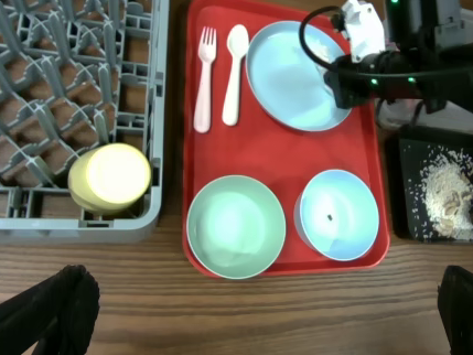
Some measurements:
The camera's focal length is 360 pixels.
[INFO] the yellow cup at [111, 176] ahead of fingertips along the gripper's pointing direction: 0.215 m
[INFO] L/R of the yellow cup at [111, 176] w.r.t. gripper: left
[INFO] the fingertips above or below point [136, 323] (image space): above
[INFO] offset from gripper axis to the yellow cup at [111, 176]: left: 0.144 m, then down: 0.088 m
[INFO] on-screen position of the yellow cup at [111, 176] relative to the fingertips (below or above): above
